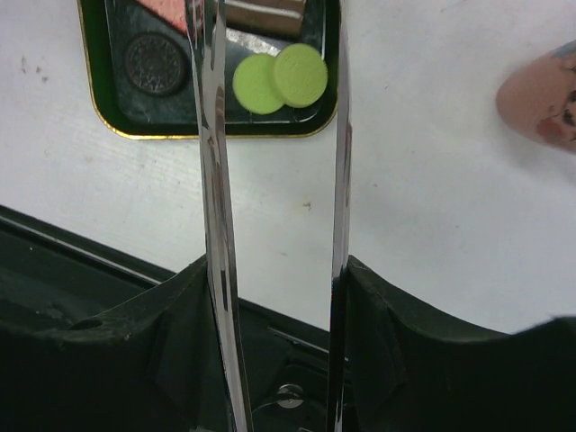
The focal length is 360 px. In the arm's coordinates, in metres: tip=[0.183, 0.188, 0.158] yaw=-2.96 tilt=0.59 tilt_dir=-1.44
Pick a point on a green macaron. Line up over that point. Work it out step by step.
Green macaron: at (301, 71)
Going straight down, the gripper lands at: (275, 185)
Gap right in the image ≈ 0.019 m
Gap up in the image ≈ 0.089 m
Image right, in the arm's axes = (cos(yaw), sin(yaw)) = (cos(-2.96), sin(-2.96)) = (-0.984, -0.181)
Image up, in the arm's axes = (-sin(yaw), cos(yaw)) = (0.181, -0.984)
Move = gap right × image right + gap up × image up = 0.019 × (-0.984, -0.181) + 0.089 × (0.181, -0.984) = (-0.003, -0.091) m
Goal = tip + move = (0.183, 0.188) + (-0.003, -0.091) = (0.180, 0.097) m
Distance to move = √((-0.003)² + (-0.091)²) = 0.091 m
Lined up already (within 0.02 m)? 0.091 ≥ 0.02, so no
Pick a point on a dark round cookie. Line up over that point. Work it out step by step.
Dark round cookie: at (155, 63)
Going straight down, the gripper lands at: (275, 185)
Gap right in the image ≈ -0.087 m
Gap up in the image ≈ 0.094 m
Image right, in the arm's axes = (cos(yaw), sin(yaw)) = (cos(-2.96), sin(-2.96)) = (-0.984, -0.181)
Image up, in the arm's axes = (-sin(yaw), cos(yaw)) = (0.181, -0.984)
Move = gap right × image right + gap up × image up = -0.087 × (-0.984, -0.181) + 0.094 × (0.181, -0.984) = (0.103, -0.077) m
Goal = tip + move = (0.183, 0.188) + (0.103, -0.077) = (0.286, 0.111) m
Distance to move = √(0.103² + (-0.077)²) = 0.129 m
Lined up already (within 0.02 m)? 0.129 ≥ 0.02, so no
